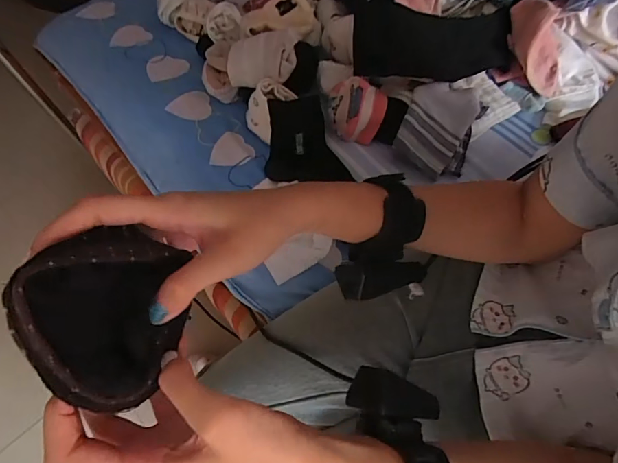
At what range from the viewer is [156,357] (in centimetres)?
22.8

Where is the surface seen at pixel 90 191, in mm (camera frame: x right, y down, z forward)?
(-760, -138, 1472)

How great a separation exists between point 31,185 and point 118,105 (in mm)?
965

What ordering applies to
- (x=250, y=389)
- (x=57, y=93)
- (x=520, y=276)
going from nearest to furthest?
(x=520, y=276), (x=250, y=389), (x=57, y=93)

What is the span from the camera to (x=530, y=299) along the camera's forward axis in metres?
0.373

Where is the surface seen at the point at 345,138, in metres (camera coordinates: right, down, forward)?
(0.050, -0.125, 0.573)

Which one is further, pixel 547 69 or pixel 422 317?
pixel 547 69

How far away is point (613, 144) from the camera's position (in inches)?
10.54

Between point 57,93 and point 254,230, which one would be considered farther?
point 57,93

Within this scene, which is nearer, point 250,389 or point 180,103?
point 250,389

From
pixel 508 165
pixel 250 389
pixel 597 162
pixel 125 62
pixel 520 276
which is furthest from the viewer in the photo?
pixel 125 62

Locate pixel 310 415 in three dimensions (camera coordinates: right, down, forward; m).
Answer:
(0.002, 0.193, 0.432)

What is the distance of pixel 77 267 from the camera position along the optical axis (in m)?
0.208

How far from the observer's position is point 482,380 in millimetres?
369

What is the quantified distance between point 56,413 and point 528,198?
0.344 m

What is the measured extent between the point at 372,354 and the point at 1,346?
1.368 m

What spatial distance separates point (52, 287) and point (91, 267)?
19 mm

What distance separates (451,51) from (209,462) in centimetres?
57.0

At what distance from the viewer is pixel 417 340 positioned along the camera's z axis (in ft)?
1.279

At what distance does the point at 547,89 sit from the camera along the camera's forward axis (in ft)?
1.903

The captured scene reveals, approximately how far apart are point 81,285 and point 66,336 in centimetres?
2.5

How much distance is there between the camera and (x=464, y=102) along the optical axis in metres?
0.551

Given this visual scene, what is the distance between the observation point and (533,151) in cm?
56.2
